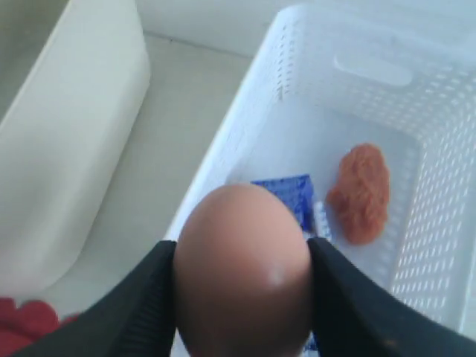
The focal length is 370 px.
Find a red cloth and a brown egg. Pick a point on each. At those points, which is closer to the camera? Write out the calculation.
Red cloth: pixel (24, 325), depth: about 25.3 cm
Brown egg: pixel (243, 273), depth: about 8.9 cm
Comparison: 8.9 < 25.3
Answer: brown egg
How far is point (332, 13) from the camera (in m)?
0.237
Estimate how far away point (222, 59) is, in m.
0.337
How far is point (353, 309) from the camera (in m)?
0.076
